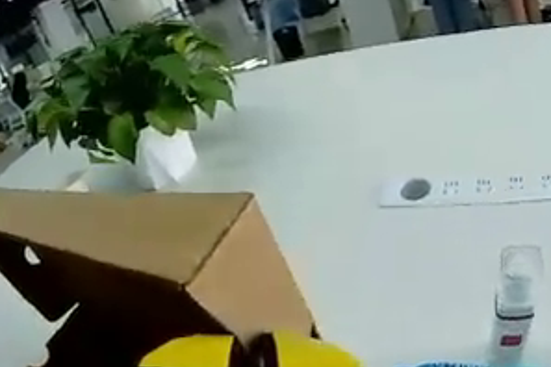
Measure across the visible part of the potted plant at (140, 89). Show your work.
Actual span ≈ 27.6 cm
Edge pixels: (101, 161), (178, 23)
Apparent span = sqrt((178 - 101)^2 + (161 - 23)^2) = 158 px
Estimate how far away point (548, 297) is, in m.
0.251
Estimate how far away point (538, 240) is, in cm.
30.5
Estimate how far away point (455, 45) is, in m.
0.787
